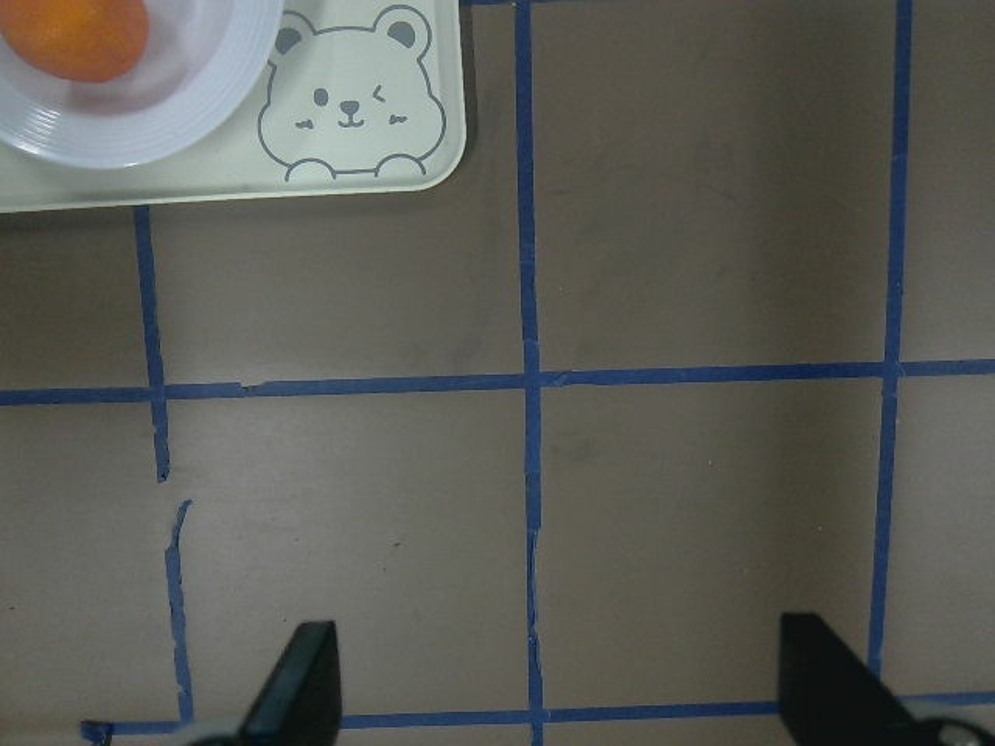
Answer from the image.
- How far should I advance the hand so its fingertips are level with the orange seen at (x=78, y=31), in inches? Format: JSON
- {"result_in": 10.2}
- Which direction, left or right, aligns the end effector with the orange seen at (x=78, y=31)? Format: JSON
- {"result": "left"}
